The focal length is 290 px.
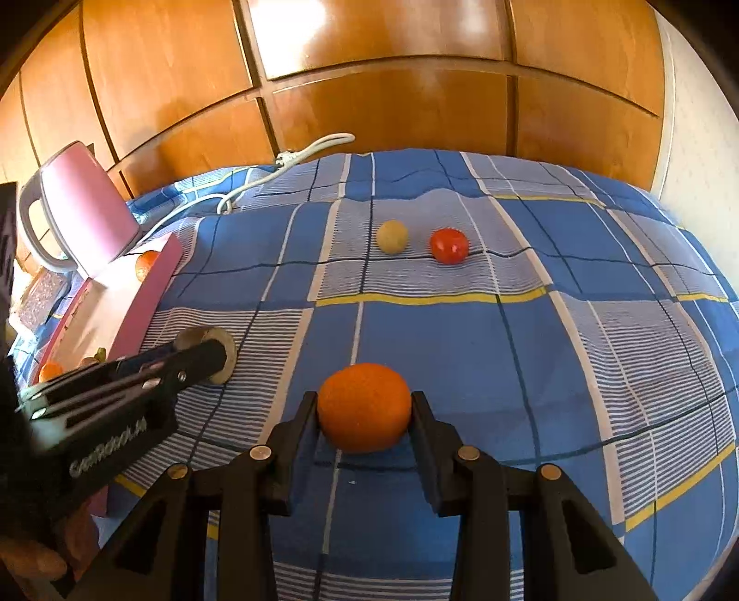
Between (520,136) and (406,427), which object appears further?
(520,136)

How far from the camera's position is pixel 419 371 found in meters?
0.148

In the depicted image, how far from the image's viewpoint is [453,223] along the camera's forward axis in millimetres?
234

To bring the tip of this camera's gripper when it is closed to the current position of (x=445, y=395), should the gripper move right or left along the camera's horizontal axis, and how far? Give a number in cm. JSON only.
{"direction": "right", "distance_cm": 4.0}

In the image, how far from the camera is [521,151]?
35.5 centimetres

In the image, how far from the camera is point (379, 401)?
98 millimetres

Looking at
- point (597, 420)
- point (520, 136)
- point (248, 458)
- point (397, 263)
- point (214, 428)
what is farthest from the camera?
point (520, 136)

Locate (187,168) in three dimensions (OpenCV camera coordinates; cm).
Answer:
(-33.4, -29.4, 40.7)

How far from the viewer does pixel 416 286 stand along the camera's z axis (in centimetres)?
19.2

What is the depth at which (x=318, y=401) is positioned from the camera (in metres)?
0.108

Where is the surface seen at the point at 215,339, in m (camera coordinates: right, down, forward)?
(-0.080, 0.009, 0.140)

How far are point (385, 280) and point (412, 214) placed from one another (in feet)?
0.320

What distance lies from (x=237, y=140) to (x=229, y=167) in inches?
2.09

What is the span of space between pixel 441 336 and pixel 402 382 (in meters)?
0.064

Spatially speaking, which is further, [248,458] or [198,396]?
[198,396]

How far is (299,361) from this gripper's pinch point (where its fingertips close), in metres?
0.053

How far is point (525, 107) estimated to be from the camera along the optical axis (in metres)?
0.294

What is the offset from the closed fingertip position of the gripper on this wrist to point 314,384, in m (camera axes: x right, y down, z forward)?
(-0.027, -0.003, 0.022)

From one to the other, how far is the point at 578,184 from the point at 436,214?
0.252 m

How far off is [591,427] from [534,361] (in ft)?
0.169

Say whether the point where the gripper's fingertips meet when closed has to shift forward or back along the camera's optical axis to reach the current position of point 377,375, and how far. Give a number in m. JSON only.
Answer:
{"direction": "back", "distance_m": 0.023}

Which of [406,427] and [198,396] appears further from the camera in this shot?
[198,396]

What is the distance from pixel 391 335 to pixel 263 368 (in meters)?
0.080

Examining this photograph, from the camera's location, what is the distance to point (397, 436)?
10.0 centimetres

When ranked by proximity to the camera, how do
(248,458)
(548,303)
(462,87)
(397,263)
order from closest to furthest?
(248,458), (548,303), (397,263), (462,87)

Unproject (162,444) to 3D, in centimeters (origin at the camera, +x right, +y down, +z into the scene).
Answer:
(-12.2, 7.4, 13.0)

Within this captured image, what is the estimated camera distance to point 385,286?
0.196 metres
